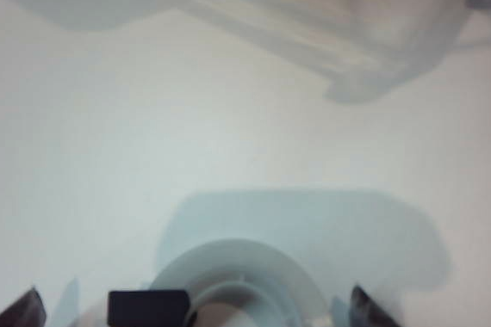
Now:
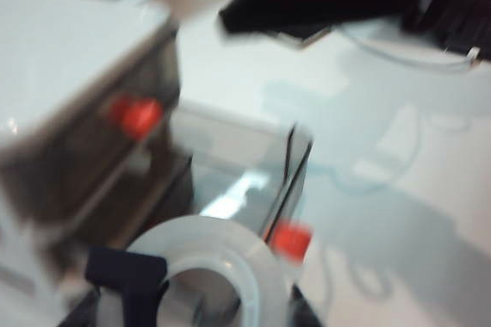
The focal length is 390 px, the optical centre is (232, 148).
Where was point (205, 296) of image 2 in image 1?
moved
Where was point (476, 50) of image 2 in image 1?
out of view
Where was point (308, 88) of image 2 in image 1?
out of view
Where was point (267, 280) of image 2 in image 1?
moved
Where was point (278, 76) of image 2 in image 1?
out of view
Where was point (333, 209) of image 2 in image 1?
out of view
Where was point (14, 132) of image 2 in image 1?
out of view
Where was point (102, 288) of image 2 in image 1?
on the gripper
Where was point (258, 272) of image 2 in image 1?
moved
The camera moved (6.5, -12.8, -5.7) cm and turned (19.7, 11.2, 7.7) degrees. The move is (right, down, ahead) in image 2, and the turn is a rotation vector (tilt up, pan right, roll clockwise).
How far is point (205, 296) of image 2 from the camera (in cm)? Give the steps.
In image 1: it moved, so can't triangulate
Depth: about 10.8 cm
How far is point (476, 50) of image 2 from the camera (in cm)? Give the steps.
In image 1: out of view, so can't triangulate
Depth: about 48.4 cm
